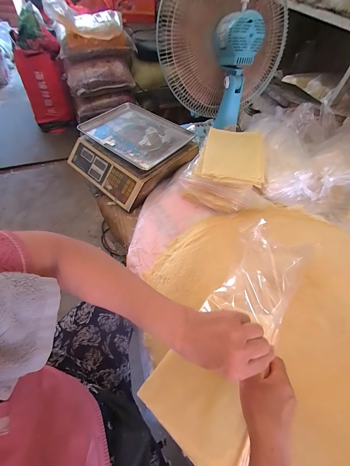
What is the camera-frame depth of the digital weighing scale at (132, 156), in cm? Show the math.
Edges: (78, 124), (154, 188)
Real span across the line of sight ≈ 34.0 cm
Apparent span = √((154 − 78)² + (188 − 124)²) = 99 px
Focal length ≈ 220 px
Distance = focal length × real span / apparent span = 220 × 34.0 / 99 = 75.6 cm
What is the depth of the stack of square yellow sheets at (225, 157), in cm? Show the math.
Edges: (197, 163), (264, 163)
Real span across the line of sight ≈ 19.0 cm
Apparent span = 264 − 197 = 67 px
Distance = focal length × real span / apparent span = 220 × 19.0 / 67 = 62.4 cm
